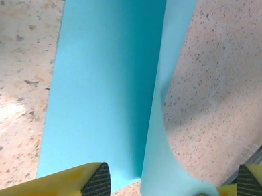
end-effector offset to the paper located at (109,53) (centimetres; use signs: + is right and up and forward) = (-3.8, +1.6, +7.7)
